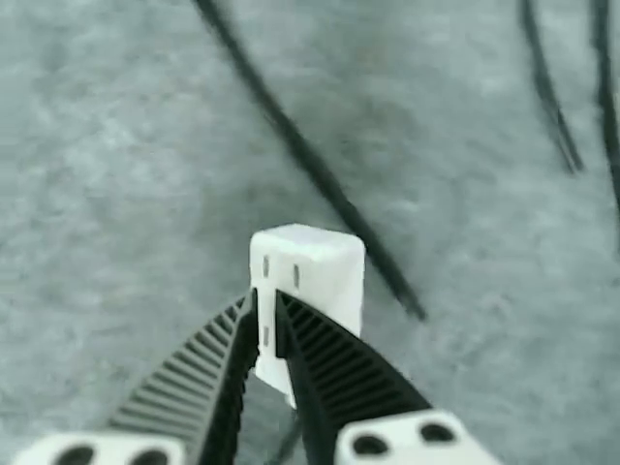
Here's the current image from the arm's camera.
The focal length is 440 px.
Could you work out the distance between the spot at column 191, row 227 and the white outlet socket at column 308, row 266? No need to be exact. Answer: The 3D distance between the spot at column 191, row 227 and the white outlet socket at column 308, row 266 comes to 0.05 m.
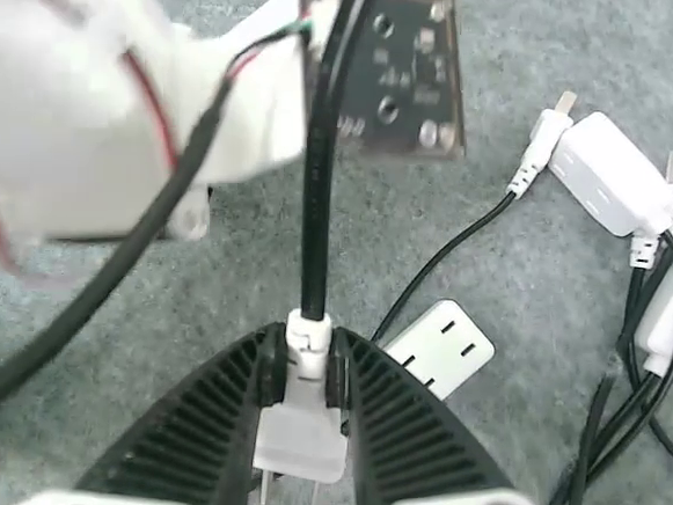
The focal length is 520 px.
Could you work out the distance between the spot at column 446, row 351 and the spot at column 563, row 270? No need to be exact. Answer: The 3D distance between the spot at column 446, row 351 and the spot at column 563, row 270 comes to 0.07 m.
